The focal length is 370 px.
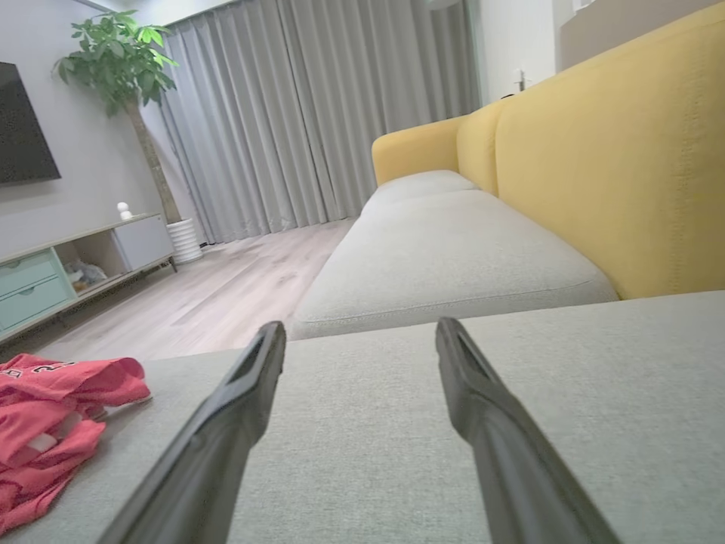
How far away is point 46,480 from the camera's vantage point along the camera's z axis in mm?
282

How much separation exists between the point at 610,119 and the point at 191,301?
2.115m

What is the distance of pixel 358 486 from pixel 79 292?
267.1 centimetres

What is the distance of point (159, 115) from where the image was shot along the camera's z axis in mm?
3736

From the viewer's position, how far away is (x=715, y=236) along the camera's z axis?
1.578 ft

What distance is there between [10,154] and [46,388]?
2.726 meters

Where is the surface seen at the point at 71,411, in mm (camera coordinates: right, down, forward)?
(-280, 133, 337)

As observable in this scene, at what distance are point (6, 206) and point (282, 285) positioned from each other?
1.764 m

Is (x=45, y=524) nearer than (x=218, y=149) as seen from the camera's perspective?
Yes

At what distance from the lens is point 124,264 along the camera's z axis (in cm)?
255.6

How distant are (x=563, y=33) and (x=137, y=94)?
3.141 meters

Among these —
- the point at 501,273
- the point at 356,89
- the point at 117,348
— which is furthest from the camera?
the point at 356,89

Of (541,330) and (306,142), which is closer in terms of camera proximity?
(541,330)

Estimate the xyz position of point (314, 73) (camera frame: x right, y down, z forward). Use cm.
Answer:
(-43.9, -180.3, 352.8)

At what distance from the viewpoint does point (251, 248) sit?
3389 millimetres

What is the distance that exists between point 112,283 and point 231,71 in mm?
2303

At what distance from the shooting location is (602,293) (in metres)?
0.588

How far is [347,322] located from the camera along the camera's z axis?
24.85 inches

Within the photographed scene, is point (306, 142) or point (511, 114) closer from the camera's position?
point (511, 114)

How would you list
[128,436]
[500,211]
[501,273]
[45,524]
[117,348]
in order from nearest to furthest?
[45,524] < [128,436] < [501,273] < [500,211] < [117,348]

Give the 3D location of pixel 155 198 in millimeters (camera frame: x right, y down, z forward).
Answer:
(-1902, -677, 3443)

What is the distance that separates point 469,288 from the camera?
0.617 metres

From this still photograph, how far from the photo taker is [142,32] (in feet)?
9.732
